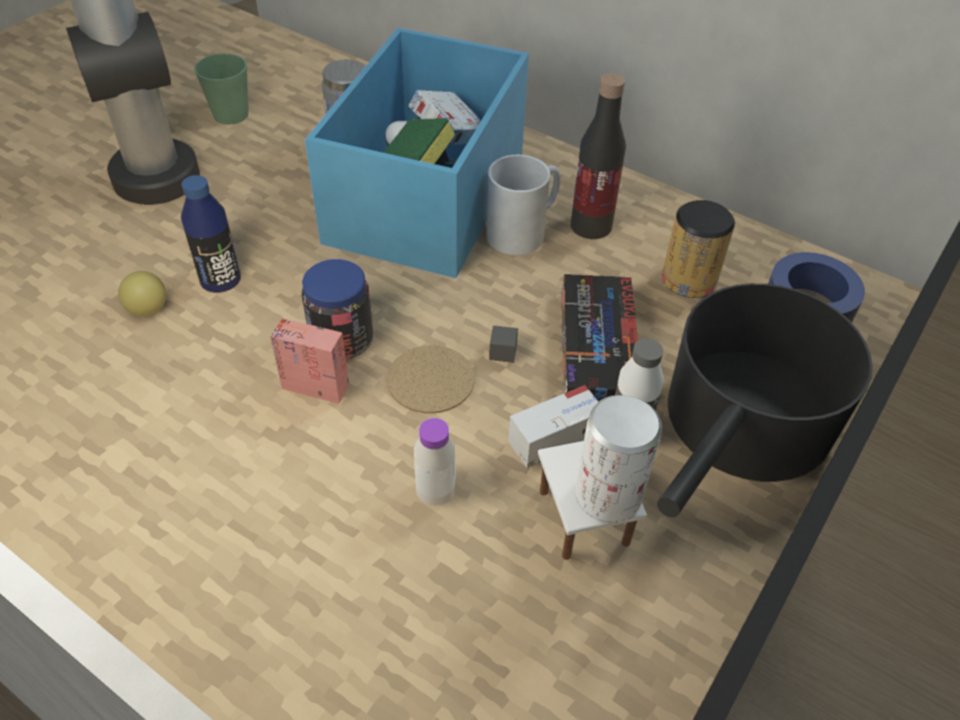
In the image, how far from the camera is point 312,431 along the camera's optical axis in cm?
100.9

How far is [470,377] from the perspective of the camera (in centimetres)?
106.3

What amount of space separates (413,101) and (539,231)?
258mm

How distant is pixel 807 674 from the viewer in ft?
5.894

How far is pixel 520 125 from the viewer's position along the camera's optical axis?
131.2cm

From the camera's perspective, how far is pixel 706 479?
977 millimetres

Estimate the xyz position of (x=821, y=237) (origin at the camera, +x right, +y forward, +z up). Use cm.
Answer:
(60.8, 157.5, 21.8)

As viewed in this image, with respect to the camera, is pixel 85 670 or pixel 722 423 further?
pixel 722 423

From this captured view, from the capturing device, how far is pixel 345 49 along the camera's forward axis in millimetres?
1995

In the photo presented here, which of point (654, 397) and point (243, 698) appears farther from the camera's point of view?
point (654, 397)

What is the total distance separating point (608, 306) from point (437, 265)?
0.237 meters

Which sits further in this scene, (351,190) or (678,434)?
(351,190)

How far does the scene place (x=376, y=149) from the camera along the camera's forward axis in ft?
4.293

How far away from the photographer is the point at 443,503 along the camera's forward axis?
0.948 metres

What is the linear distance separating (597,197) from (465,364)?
1.001 ft

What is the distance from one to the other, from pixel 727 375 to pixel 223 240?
643 millimetres

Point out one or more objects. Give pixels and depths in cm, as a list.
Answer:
- box (551,424): 96.3 cm
- can (697,248): 110.2 cm

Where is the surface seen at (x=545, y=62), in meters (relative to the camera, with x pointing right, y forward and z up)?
(0.125, 1.693, 0.569)
